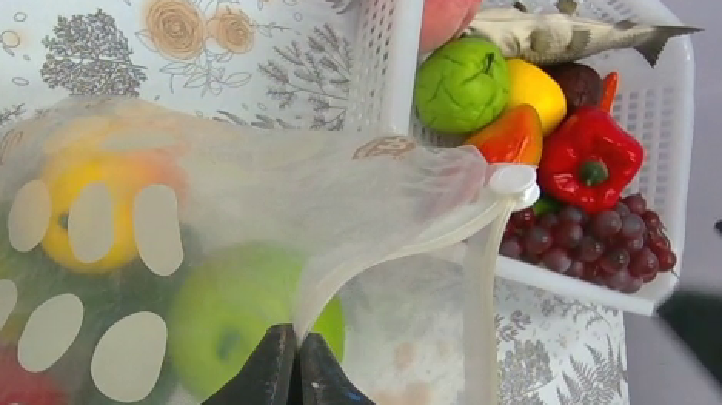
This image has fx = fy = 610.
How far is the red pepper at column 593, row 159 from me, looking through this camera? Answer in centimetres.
45.2cm or so.
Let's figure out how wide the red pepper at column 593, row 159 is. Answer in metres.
About 0.068m.
